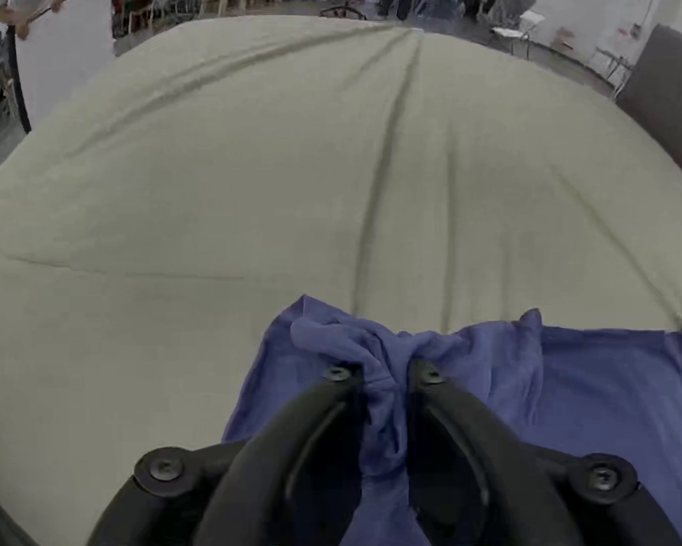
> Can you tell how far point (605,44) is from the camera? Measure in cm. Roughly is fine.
I'd estimate 313 centimetres.
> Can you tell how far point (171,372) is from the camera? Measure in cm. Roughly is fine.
I'd estimate 17 centimetres.
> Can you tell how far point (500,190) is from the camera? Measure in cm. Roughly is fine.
I'd estimate 28 centimetres.
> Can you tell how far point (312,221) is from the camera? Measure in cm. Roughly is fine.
I'd estimate 24 centimetres.
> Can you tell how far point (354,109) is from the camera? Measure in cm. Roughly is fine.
I'd estimate 34 centimetres.
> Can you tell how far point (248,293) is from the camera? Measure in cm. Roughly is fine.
I'd estimate 20 centimetres.
